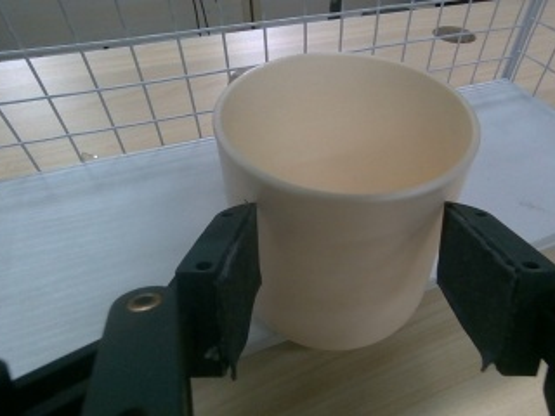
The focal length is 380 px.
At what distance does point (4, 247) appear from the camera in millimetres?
205

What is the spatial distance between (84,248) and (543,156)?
0.28 meters

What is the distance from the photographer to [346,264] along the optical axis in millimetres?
97

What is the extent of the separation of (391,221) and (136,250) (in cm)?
15.0

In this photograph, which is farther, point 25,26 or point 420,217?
point 25,26

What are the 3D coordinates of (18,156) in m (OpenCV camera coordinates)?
(-0.179, -0.036, 0.279)

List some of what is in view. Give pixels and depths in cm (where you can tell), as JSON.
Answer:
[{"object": "cream cup", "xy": [346, 174]}, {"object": "white floor board", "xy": [51, 243], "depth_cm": 20.6}]

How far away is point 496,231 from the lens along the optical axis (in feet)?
0.26

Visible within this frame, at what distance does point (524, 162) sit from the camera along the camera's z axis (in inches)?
9.18

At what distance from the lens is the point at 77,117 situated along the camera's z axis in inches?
12.35

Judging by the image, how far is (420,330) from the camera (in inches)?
6.88

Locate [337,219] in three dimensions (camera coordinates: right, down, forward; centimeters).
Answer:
(1.4, 0.3, 8.7)

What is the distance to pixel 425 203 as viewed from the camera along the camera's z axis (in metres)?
0.09

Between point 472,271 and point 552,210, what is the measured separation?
168 mm

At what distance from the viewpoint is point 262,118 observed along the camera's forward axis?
0.17 m

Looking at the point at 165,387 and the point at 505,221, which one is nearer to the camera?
the point at 165,387

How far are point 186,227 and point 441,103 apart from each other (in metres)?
0.14

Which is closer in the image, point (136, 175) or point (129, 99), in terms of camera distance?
point (136, 175)
